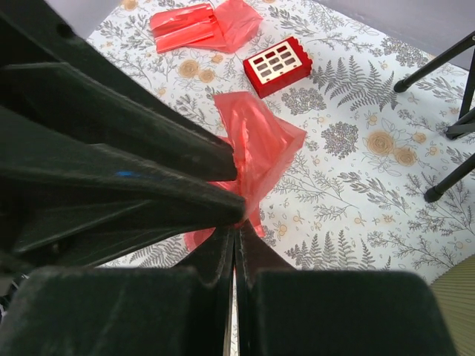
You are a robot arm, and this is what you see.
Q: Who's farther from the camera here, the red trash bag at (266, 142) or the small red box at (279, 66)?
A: small red box
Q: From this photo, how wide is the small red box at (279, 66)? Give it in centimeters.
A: 6.9
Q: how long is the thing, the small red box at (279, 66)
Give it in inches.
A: 4.0
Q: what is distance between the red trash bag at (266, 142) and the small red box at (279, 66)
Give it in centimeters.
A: 39.0
